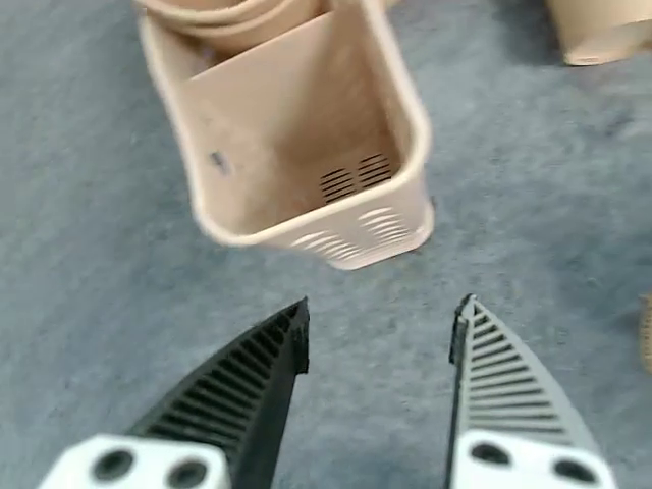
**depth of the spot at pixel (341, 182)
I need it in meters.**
0.284 m.

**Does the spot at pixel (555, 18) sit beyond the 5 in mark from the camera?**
Yes.

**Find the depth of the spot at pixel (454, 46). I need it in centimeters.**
29.0 cm from the camera.

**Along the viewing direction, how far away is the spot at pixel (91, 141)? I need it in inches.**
I'd say 13.2 in.

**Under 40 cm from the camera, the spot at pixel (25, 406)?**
Yes.

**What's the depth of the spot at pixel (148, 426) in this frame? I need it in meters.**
It's about 0.084 m away.

